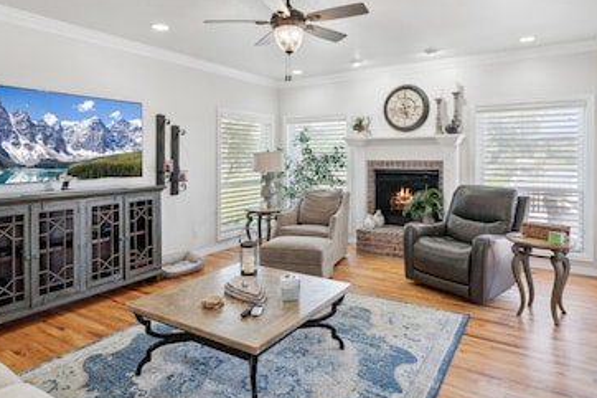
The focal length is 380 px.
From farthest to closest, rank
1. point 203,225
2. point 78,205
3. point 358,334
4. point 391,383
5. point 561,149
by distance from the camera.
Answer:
point 203,225 > point 561,149 > point 78,205 > point 358,334 > point 391,383

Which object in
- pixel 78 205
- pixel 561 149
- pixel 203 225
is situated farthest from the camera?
pixel 203 225

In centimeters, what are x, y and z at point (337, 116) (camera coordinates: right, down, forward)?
(62, -131, 582)

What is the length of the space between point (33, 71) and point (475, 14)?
4068 mm

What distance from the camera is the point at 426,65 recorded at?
4933mm

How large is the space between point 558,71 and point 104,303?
5387 mm

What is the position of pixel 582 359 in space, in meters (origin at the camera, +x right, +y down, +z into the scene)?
(1.89, 1.04, 2.54)

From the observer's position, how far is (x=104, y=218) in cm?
380

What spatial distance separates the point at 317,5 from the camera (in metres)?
3.03

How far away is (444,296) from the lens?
12.0 feet

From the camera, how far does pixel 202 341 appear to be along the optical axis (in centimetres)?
213

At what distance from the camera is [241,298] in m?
2.46

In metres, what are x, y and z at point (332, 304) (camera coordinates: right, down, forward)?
(0.24, 0.67, 2.59)

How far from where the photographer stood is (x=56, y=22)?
11.8 ft

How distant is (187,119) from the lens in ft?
16.3

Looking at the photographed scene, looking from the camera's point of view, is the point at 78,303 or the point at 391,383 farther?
the point at 78,303

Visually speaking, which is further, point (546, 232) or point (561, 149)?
point (561, 149)

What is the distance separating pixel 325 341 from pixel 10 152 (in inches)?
119

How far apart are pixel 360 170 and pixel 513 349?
132 inches

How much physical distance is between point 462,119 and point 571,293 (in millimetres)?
2296

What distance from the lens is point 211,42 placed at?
4182mm

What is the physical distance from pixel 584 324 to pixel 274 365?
96.3 inches

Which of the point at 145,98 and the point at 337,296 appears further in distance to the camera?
the point at 145,98
